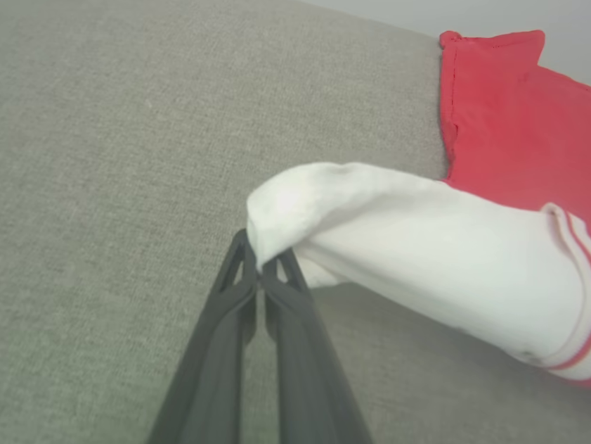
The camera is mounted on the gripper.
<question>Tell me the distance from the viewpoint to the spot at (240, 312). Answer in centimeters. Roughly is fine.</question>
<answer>7</answer>
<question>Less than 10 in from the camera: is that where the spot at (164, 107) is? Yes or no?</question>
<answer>Yes.</answer>
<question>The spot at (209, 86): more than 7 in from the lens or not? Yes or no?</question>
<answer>Yes.</answer>
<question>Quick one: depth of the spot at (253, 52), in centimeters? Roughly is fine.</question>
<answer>26</answer>
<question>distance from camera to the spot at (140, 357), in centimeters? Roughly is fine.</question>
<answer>13</answer>
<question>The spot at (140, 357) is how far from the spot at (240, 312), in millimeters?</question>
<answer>83</answer>
